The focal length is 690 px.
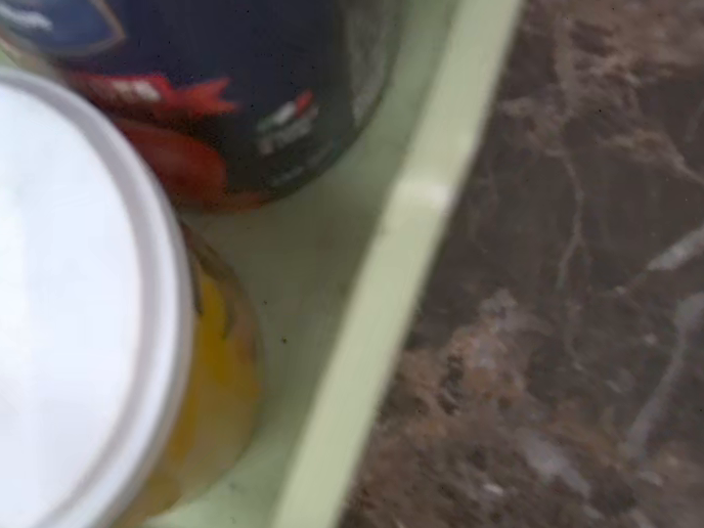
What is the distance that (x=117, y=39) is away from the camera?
8.9 cm

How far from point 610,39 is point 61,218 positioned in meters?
0.12

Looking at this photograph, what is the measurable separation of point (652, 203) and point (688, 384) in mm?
34

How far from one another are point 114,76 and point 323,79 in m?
0.04

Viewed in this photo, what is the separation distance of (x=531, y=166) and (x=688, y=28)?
0.123ft

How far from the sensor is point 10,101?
0.279 ft

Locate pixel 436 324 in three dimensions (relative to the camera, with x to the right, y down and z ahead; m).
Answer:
(0.016, 0.013, 0.156)

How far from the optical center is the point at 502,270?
6.21 inches

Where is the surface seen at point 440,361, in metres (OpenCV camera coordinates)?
(0.017, 0.020, 0.154)

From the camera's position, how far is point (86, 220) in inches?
3.25

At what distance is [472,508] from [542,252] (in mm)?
51

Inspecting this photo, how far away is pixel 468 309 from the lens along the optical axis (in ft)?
0.51

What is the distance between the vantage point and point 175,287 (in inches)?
3.34

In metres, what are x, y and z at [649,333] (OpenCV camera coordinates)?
(0.056, 0.014, 0.155)

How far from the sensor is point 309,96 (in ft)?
0.40

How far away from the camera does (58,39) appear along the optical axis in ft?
0.29

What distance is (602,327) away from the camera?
155 mm
